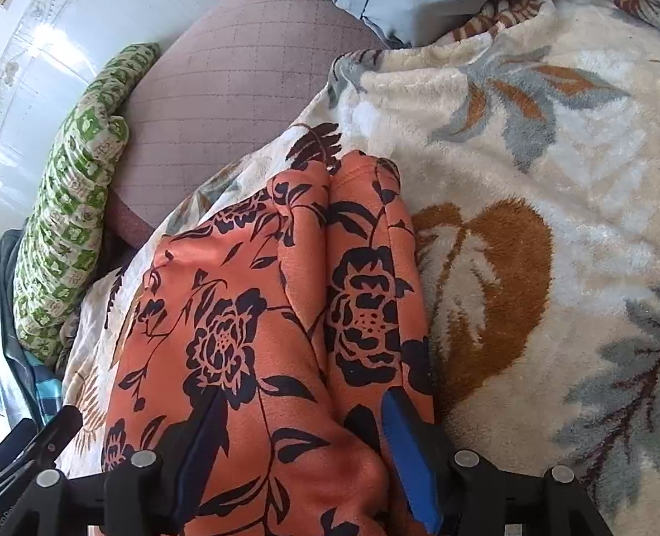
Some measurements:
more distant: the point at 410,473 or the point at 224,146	the point at 224,146
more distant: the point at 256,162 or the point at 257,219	the point at 256,162
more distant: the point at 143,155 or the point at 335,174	the point at 143,155
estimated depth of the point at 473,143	7.9 inches
